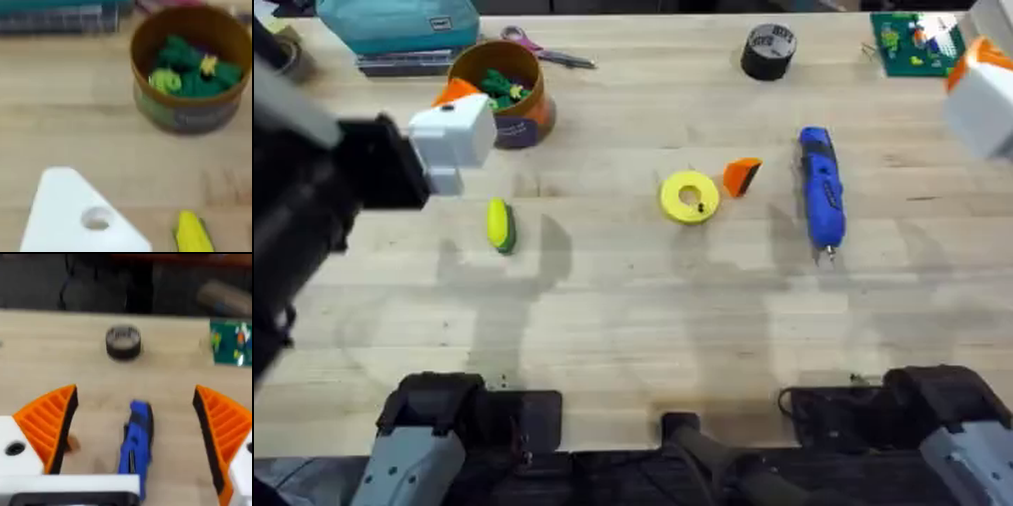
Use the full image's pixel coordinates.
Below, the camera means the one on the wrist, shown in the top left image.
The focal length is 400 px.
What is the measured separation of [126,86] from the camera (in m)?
0.533

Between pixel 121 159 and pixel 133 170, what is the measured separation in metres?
0.020

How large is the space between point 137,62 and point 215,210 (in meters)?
0.188

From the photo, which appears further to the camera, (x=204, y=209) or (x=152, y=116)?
(x=152, y=116)

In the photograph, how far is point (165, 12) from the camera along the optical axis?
46.5 cm

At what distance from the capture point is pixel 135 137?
0.493 m

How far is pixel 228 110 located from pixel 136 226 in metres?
0.162

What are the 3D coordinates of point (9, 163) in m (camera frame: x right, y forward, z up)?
(-0.137, 0.487, -0.045)

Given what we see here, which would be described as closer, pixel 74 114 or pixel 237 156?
pixel 237 156

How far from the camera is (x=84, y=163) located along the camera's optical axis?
48.0 cm

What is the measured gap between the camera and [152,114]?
476 millimetres

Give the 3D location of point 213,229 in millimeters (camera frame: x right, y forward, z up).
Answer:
(96, 433, -112)

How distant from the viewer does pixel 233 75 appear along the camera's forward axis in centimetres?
45.1

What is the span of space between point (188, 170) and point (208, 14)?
0.185 m

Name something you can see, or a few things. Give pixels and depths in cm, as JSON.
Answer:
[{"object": "holder", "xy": [188, 81], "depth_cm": 46.0}]

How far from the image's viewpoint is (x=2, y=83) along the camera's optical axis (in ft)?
1.796

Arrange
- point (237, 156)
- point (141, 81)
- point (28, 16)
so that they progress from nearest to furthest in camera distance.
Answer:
point (141, 81)
point (237, 156)
point (28, 16)

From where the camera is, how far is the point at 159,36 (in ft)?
1.587
